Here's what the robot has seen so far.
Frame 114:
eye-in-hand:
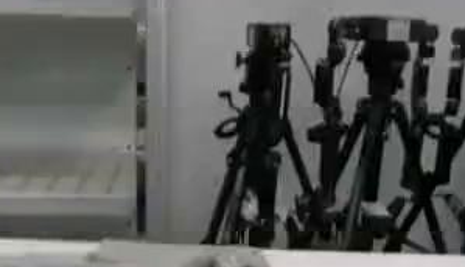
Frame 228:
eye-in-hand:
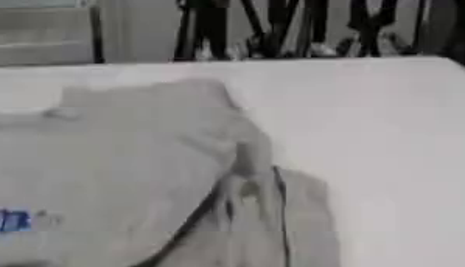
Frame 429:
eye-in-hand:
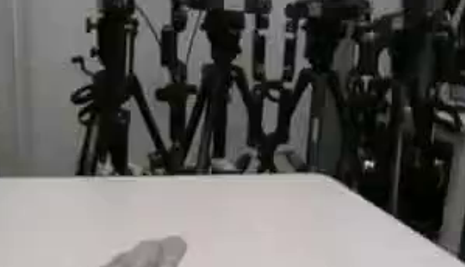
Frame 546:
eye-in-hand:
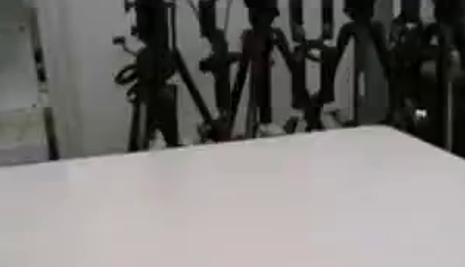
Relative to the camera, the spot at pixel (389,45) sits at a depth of 134.3 centimetres.
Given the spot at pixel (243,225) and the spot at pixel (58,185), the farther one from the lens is the spot at pixel (58,185).
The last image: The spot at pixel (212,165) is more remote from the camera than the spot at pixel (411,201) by 14.1 centimetres.
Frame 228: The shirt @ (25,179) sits 38.1 centimetres from the camera.
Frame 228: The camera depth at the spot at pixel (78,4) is 135.5 centimetres.
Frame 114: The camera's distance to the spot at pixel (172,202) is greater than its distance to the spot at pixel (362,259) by 97.3 centimetres.
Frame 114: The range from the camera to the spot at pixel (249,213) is 106.4 centimetres.
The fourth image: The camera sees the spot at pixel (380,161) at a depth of 58.4 centimetres.
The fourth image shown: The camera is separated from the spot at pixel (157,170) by 60.6 centimetres.
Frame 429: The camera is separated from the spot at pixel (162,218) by 53.3 centimetres.
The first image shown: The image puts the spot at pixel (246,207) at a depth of 107.0 centimetres.
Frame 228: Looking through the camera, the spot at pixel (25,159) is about 41.4 centimetres away.
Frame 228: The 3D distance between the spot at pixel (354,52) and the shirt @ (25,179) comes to 112.9 centimetres.
